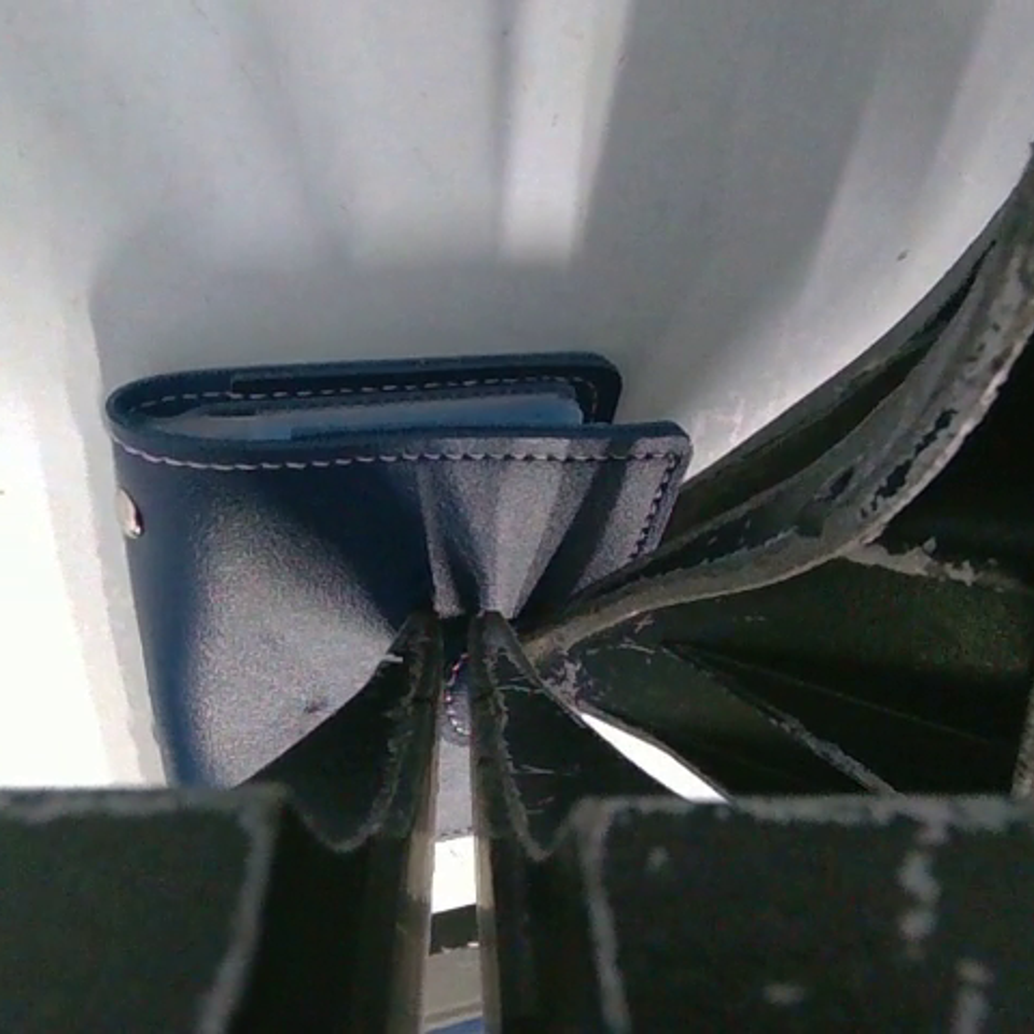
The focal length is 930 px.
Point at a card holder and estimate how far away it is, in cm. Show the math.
Pixel: (410, 494)
Endpoints: (134, 589), (671, 505)
Size in the image = √((671 - 134)² + (589 - 505)²) = 544 px
True size ≈ 7.9 cm
Distance from the camera = focal length · true size / size in the image = 930 · 7.9 / 544 = 13.5 cm
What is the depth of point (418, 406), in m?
0.130
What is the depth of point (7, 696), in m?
0.154
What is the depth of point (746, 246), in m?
0.135
